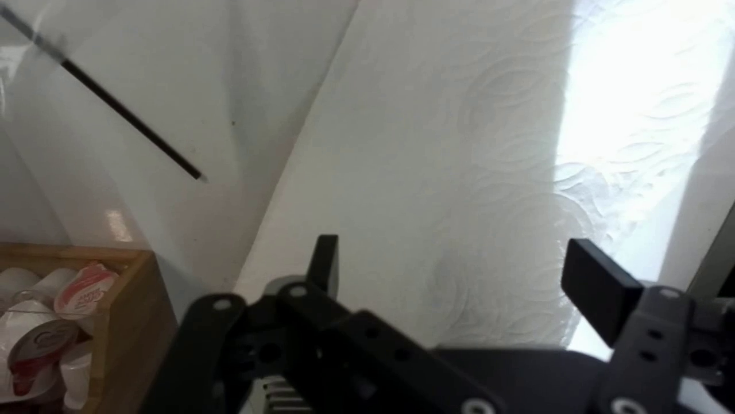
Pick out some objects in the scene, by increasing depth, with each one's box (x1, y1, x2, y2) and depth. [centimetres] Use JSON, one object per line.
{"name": "white paper towel", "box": [235, 0, 735, 345], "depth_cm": 22.0}
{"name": "white coffee creamer cup", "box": [0, 300, 78, 396], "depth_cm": 23.1}
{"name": "white coffee creamer cup", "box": [54, 263, 119, 335], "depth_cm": 24.6}
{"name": "white coffee creamer cup", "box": [60, 341, 92, 409], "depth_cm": 24.9}
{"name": "white coffee creamer cup", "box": [13, 268, 78, 308], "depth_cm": 25.4}
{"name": "wooden box", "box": [0, 243, 177, 414], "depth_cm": 25.7}
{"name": "white coffee creamer cup", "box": [0, 267, 40, 312], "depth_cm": 26.5}

